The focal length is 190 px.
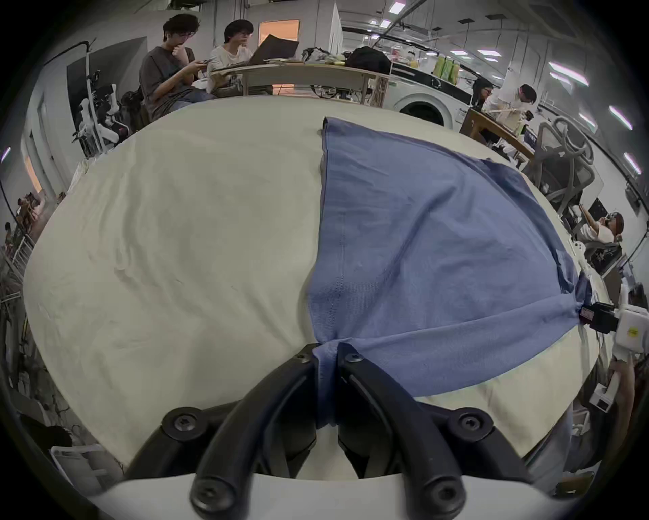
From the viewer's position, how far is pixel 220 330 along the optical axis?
114mm

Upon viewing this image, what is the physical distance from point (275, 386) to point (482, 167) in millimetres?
551

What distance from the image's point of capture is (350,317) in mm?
140

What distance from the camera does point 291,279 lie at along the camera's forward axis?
138 mm

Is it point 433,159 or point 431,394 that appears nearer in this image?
point 431,394

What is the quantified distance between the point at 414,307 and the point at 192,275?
18.6 centimetres

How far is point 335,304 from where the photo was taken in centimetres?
14.3

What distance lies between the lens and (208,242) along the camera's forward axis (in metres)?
0.148

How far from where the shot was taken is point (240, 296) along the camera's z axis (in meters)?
0.127

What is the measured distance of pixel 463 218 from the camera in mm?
225

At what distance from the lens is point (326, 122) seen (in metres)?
0.295

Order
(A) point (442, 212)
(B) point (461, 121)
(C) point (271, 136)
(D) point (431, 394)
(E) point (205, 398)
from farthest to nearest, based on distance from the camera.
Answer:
(B) point (461, 121) > (C) point (271, 136) > (A) point (442, 212) > (D) point (431, 394) > (E) point (205, 398)

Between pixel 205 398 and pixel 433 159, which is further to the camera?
pixel 433 159

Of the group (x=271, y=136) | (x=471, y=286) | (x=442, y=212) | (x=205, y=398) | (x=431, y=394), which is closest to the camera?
(x=205, y=398)

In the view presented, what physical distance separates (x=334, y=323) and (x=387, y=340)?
0.043 m

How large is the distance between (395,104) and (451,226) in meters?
1.195

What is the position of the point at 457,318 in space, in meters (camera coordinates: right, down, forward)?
(0.126, 0.055, 0.149)

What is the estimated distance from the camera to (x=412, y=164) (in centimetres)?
26.6

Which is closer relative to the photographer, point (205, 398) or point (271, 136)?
point (205, 398)

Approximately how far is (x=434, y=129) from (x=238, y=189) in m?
0.797

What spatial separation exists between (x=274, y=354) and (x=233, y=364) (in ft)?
0.096

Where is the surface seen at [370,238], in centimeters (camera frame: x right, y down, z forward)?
(4.2, -2.0, 17.1)

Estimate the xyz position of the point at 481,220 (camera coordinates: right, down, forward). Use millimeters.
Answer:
(245, -63, 231)
